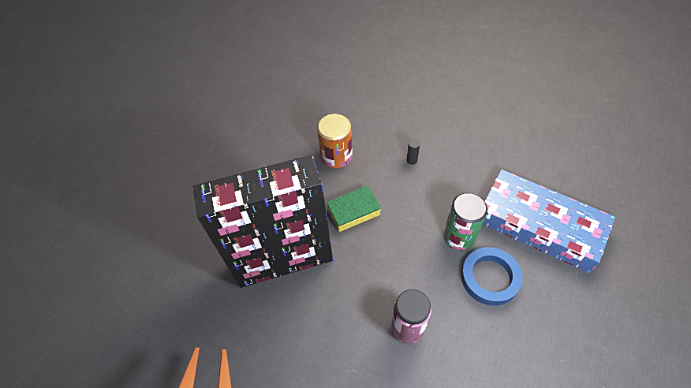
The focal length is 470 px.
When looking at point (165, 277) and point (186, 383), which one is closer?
point (186, 383)

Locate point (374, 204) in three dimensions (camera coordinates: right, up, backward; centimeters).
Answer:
(6.1, -2.2, -99.4)

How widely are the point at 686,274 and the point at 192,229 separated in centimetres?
100.1

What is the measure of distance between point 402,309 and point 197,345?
1.301ft

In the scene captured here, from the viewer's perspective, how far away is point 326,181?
1.067 metres

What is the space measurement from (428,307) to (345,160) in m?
0.417

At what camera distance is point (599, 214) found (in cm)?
93.7

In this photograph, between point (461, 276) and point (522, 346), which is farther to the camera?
point (461, 276)

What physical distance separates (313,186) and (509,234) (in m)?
0.469

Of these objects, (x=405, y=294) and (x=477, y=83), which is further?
(x=477, y=83)

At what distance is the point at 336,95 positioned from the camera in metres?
1.212

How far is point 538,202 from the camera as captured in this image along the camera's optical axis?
95.8 centimetres

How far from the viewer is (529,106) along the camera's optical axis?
45.86 inches

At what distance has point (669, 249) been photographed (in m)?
0.946

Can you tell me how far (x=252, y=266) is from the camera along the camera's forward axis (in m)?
0.878

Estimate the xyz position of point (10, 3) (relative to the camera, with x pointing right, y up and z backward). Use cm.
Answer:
(-106.0, 60.3, -148.2)

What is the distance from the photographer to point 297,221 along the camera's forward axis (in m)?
0.793
